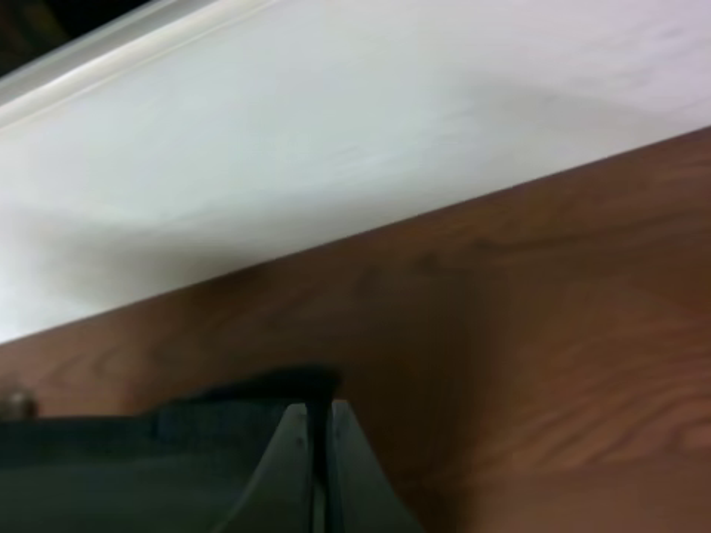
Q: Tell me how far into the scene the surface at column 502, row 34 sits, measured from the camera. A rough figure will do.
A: 48 centimetres.
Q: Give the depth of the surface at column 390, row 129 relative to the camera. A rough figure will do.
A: 56 centimetres.
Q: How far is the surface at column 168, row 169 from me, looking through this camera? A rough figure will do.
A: 56 centimetres.
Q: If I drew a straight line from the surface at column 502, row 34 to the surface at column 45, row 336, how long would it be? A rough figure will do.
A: 85 centimetres.
